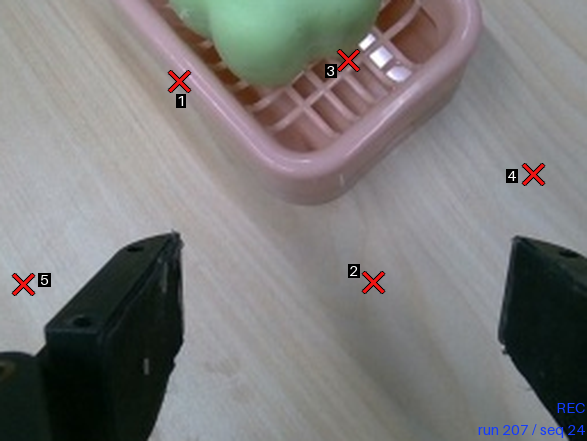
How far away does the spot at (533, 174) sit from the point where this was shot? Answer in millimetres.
175 mm
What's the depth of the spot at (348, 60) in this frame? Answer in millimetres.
171 mm
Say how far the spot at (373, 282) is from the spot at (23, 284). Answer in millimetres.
126 mm
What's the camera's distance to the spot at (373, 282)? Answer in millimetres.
173 mm
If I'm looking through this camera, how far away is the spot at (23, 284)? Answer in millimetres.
180 mm
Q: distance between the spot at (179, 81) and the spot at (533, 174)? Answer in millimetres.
126 mm
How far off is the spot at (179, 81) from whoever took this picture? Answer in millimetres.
161 mm
